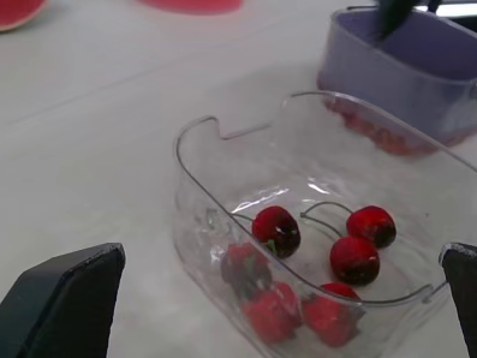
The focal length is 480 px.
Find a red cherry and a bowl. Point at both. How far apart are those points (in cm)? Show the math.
Red cherry: at (275, 228), depth ≈ 28.1 cm
Bowl: at (299, 162), depth ≈ 35.8 cm
Offset across the image ≈ 5.5 cm
Depth offset = 35.8 - 28.1 = 7.7 cm
Distance = √(offset across the image² + depth offset²) = √(5.5² + 7.7²) = 9.5 cm
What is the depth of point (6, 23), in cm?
45.6
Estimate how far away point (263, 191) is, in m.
0.33
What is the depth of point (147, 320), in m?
0.24
